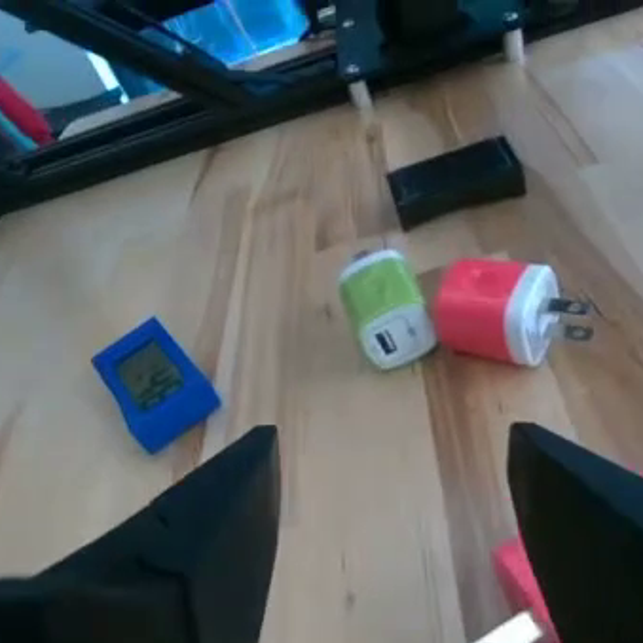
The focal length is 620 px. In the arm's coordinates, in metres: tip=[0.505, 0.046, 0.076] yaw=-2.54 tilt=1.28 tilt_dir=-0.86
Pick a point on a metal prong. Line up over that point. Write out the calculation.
Metal prong: at (566, 306)
Going straight down, the gripper lands at: (489, 635)
Gap right in the picture ≈ 0.046 m
Gap up in the picture ≈ 0.090 m
Picture right, in the arm's axes = (cos(yaw), sin(yaw)) = (cos(-2.54), sin(-2.54)) = (-0.824, -0.566)
Picture up, in the arm's axes = (-sin(yaw), cos(yaw)) = (0.566, -0.824)
Move = gap right * picture right + gap up * picture up = 0.046 * (-0.824, -0.566) + 0.090 * (0.566, -0.824) = (0.013, -0.100) m
Goal = tip + move = (0.505, 0.046) + (0.013, -0.100) = (0.518, -0.054) m
Length of the move = sqrt(0.013^2 + (-0.100)^2) = 0.101 m
Already lined up (within 0.02 m)? 0.101 >= 0.02, so no
